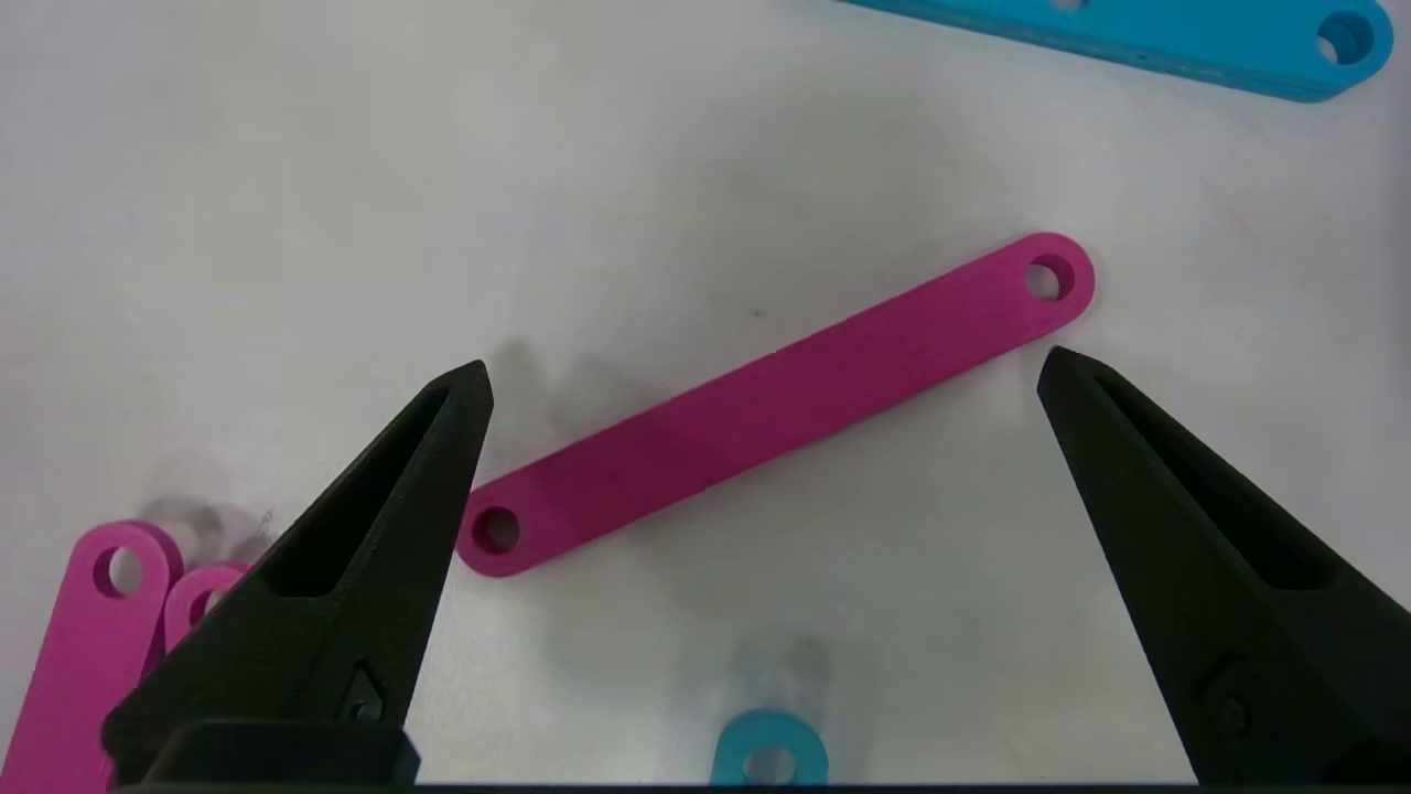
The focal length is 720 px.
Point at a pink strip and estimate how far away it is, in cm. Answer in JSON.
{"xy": [904, 345], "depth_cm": 13.1}
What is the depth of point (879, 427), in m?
0.138
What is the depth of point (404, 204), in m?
0.143
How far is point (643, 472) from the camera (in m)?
0.132
